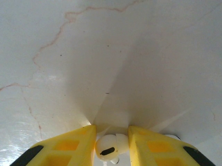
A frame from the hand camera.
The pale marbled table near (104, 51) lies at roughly 6.2 cm from the camera.
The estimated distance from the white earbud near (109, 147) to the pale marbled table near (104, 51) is 5.6 cm.
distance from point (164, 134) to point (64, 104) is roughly 6.8 cm
